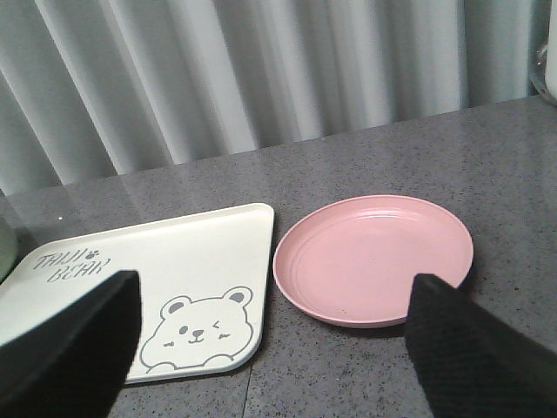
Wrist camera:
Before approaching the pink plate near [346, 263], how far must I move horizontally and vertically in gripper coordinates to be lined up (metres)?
right: 0.075 m, then down: 0.160 m

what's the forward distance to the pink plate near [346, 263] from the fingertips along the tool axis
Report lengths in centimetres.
approx. 29.8 cm

